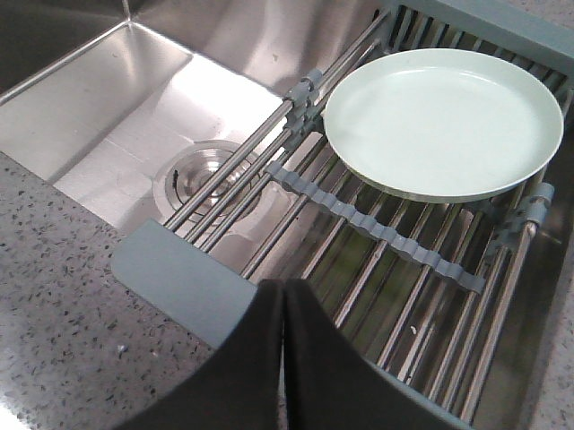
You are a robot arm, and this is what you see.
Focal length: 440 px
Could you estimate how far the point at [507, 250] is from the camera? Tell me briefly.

Measured from the camera, the point at [507, 250] is 28.5 centimetres away.

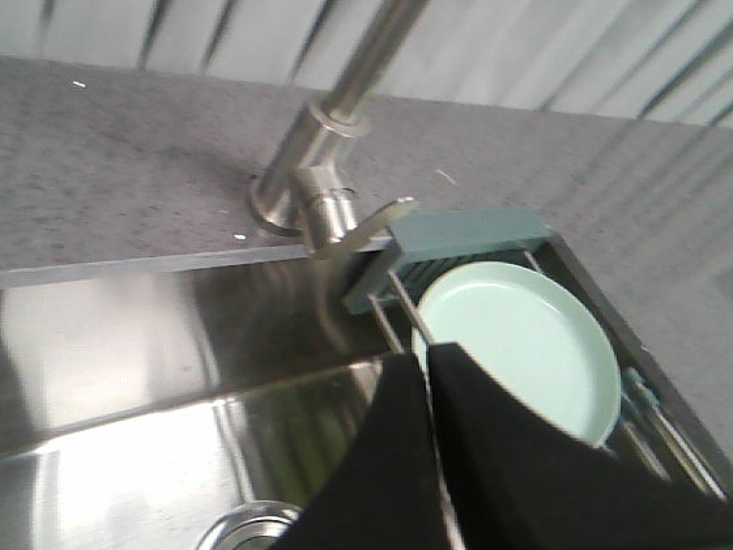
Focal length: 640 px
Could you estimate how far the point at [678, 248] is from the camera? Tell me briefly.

Measured from the camera, the point at [678, 248] is 72.4 centimetres away.

